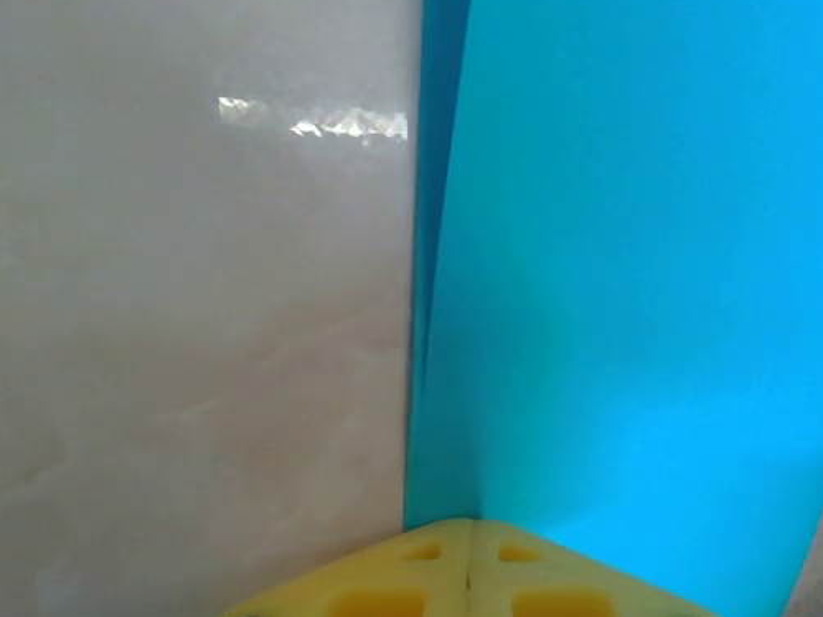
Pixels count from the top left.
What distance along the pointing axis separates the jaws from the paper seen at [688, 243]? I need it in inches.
0.5 inches.
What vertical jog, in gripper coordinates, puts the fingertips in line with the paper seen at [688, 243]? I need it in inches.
1.7 inches up.
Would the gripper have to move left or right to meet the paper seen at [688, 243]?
Right.
